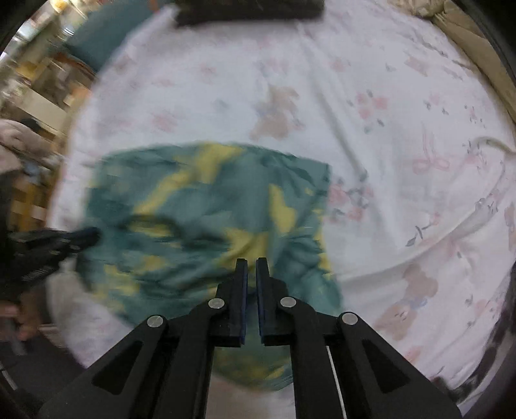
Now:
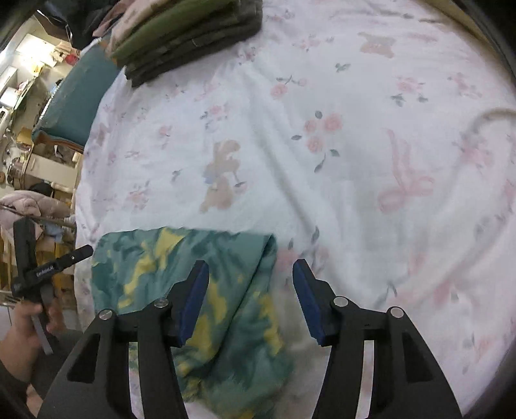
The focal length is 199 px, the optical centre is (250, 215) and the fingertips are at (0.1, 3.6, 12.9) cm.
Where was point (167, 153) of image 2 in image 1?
[209, 86]
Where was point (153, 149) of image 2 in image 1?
[190, 81]
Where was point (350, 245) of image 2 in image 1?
[388, 191]
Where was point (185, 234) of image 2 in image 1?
[244, 147]
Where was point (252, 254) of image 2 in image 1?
[318, 174]
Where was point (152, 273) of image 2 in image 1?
[187, 189]
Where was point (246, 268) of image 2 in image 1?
[314, 183]
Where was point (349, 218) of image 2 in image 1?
[388, 172]
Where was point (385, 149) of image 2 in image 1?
[418, 132]
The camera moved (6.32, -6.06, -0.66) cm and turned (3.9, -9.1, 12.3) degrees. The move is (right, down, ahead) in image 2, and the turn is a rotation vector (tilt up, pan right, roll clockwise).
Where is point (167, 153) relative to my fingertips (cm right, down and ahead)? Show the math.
Same point in image 1: (209, 86)
Lens distortion: noticeable, but triangulation still works here
Corrected for the turn = (209, 86) rotated by (-3.9, 9.1, -12.3) degrees = (219, 115)
Parallax in x = 219 - 167 = 52 px
Pixels from centre = 219 - 250 = -31 px
Depth = (focal length × move right - pixels from centre × move ahead) / parallax = (199 × 6.32 - (-31) × (-0.66)) / 52 = (1257.68 - 20.46) / 52 = 1237.22 / 52 = 23.8 cm
Right of the camera ≈ -10.9 cm
Down from the camera ≈ -8.1 cm
Offset = (right, down, depth) - fingertips = (-10.9, -8.1, 23.8) - (0.1, 3.6, 12.9) = (-11.0, -11.7, 10.9) cm
Between the fingers? no
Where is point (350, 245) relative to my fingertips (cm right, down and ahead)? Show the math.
Same point in image 1: (388, 191)
Lens distortion: too large to triangulate
Estimated depth ≈ 12.7 cm
Right of the camera ≈ 7.0 cm
Down from the camera ≈ 2.2 cm
Offset = (right, down, depth) - fingertips = (7.0, 2.2, 12.7) - (0.1, 3.6, 12.9) = (6.9, -1.4, -0.2) cm
Between the fingers? no
